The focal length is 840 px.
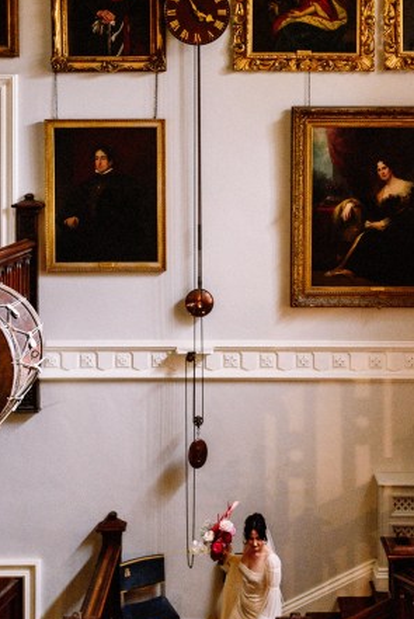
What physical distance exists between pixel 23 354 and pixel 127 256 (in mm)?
2809

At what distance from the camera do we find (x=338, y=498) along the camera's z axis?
7511 mm

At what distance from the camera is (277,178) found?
24.0 feet

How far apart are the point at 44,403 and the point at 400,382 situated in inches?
124

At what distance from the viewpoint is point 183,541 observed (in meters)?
7.57

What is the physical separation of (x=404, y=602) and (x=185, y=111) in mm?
4330

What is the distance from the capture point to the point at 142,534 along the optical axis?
7.59 meters

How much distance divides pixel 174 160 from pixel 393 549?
12.4 ft

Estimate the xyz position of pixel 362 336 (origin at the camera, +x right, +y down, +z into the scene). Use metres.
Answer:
(1.38, 0.24, 7.42)

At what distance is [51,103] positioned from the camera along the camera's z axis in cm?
731

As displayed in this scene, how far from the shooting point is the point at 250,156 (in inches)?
288

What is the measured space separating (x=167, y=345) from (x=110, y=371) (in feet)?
1.82

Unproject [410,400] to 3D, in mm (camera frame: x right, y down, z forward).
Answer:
(1800, 806, 7442)

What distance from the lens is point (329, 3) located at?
7098 mm

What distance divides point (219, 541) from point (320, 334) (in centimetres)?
198

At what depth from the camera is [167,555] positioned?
7.58 meters

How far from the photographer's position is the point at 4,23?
7.21m

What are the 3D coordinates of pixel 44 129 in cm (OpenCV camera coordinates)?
(-142, -156, 732)
